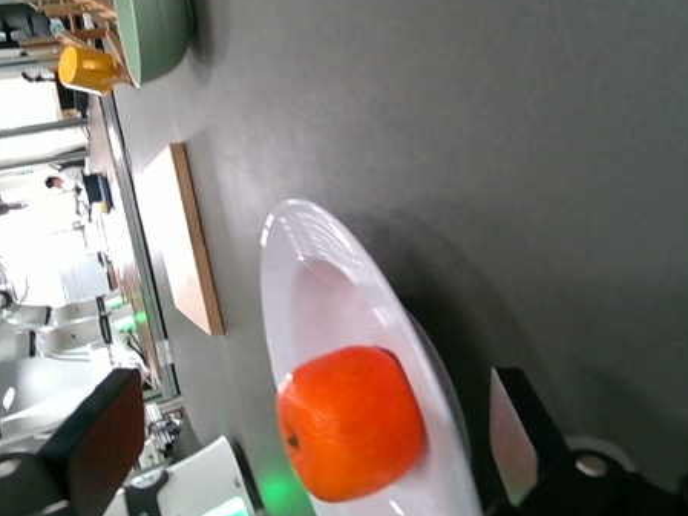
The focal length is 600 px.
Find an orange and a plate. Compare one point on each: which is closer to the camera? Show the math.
Orange: at (350, 421), depth ≈ 25.7 cm
Plate: at (327, 285), depth ≈ 32.1 cm
Depths: 25.7 < 32.1
Answer: orange
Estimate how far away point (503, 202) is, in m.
0.20
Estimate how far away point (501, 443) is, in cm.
13.7
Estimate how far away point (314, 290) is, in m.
0.33
